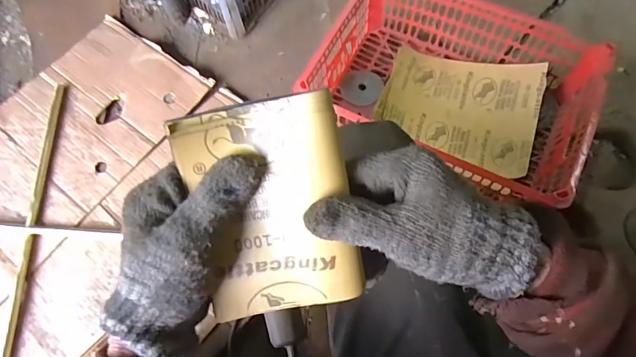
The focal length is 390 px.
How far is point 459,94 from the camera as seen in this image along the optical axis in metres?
0.73

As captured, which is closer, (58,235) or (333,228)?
(333,228)

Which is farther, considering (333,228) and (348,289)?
(348,289)

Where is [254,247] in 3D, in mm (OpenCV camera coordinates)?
(-45, 49, 274)

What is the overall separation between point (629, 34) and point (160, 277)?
1.01 metres

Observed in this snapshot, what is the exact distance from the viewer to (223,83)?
802 millimetres

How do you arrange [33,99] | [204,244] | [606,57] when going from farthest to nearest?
1. [33,99]
2. [606,57]
3. [204,244]

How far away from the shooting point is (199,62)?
81.7 cm

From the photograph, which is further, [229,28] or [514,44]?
[229,28]

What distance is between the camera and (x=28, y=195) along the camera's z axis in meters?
0.71

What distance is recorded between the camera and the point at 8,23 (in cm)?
85.8

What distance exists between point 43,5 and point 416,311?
1.01 meters

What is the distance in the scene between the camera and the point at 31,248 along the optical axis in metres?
0.67

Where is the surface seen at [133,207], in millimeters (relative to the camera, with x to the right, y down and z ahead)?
(-122, 19, 254)

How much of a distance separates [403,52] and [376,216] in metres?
0.60

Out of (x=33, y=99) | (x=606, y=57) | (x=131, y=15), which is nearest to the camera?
(x=606, y=57)

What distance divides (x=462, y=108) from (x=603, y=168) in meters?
0.28

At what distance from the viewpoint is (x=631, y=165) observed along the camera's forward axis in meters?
0.69

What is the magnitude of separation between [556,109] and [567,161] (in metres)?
0.17

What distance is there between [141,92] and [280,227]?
642mm

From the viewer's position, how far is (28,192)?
0.71m

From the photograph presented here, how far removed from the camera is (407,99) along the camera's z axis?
73.3cm

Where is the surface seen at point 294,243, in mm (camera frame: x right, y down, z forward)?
(-17, 46, 271)
